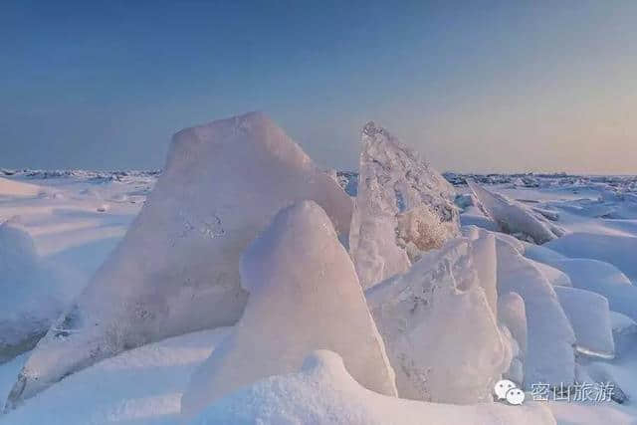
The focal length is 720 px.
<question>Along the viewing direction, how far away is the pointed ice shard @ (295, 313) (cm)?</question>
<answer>Approximately 187.1 centimeters.</answer>
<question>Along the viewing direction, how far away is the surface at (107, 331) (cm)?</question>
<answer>Approximately 233.7 centimeters.</answer>
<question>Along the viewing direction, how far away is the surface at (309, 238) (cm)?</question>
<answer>Approximately 190.3 centimeters.</answer>
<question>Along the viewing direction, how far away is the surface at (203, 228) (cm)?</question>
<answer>Approximately 245.7 centimeters.</answer>
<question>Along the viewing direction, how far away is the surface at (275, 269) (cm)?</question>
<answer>Approximately 188.2 centimeters.</answer>
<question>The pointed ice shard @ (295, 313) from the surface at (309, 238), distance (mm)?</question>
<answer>About 200 millimeters apart.</answer>
